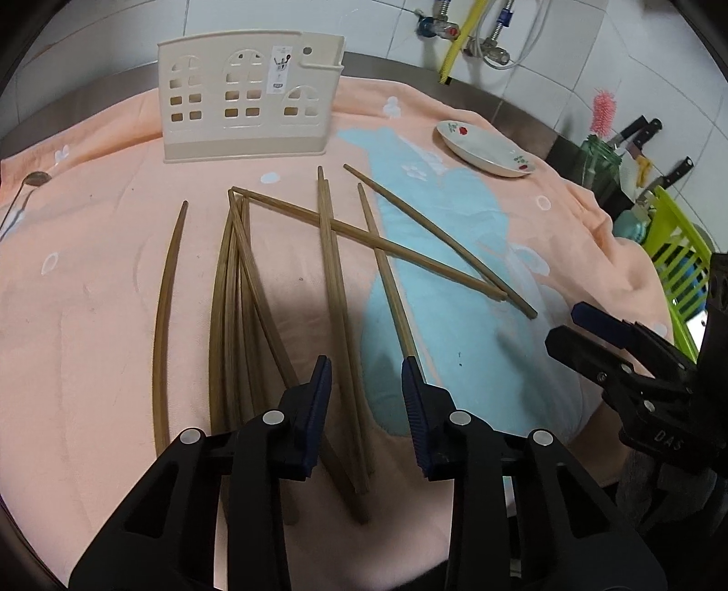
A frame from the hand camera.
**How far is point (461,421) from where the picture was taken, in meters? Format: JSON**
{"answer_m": 0.072}

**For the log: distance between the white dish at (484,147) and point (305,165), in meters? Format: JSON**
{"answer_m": 0.364}

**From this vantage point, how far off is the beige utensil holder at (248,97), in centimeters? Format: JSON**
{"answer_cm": 20.5}

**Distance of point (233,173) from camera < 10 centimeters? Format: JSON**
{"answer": false}

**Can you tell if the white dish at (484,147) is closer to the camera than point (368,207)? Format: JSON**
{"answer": false}

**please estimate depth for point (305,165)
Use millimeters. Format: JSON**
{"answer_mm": 269}

